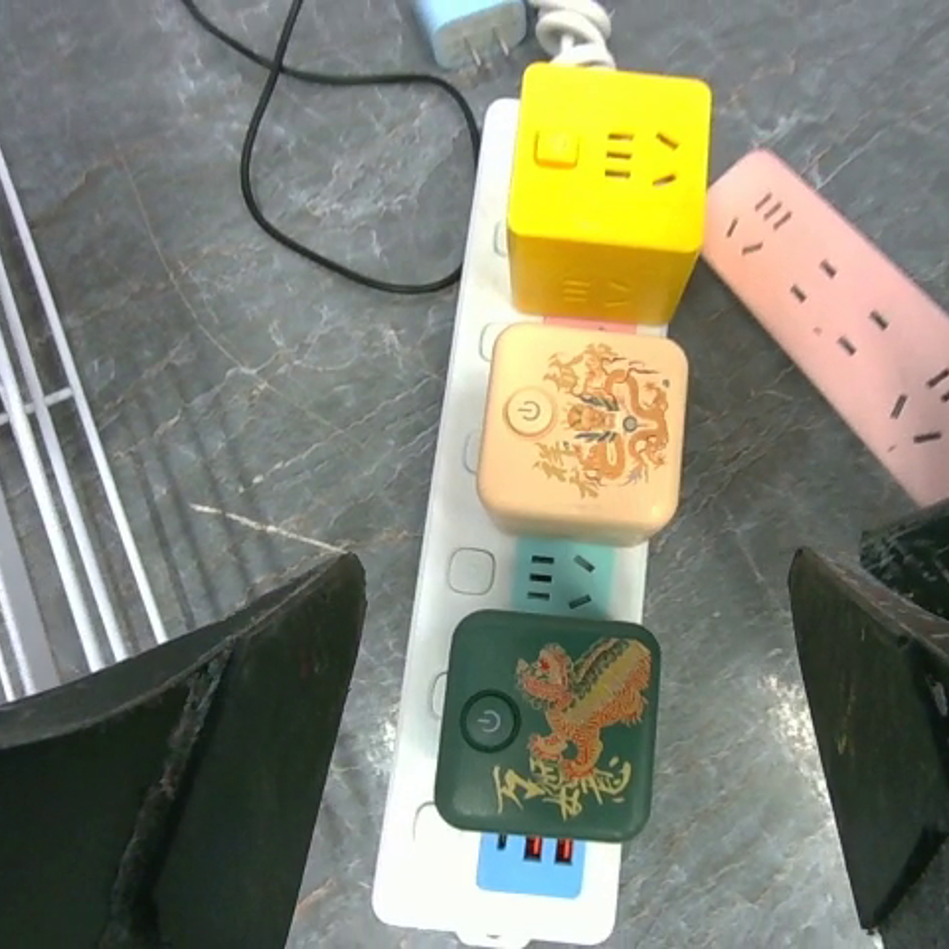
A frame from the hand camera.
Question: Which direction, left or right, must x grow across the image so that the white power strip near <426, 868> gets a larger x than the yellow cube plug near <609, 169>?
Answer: left

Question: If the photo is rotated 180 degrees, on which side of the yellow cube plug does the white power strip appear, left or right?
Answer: right

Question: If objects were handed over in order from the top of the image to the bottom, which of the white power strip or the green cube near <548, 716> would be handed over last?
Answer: the white power strip

